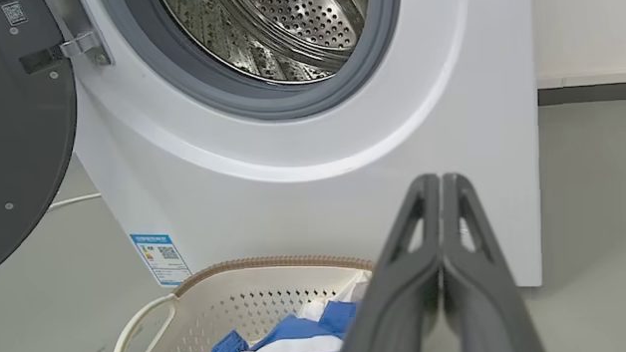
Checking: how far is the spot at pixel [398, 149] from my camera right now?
574 millimeters.
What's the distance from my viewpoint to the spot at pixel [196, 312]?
683 millimeters.
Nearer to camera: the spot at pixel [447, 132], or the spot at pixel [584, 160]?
The spot at pixel [447, 132].
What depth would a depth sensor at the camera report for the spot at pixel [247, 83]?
668 millimeters.
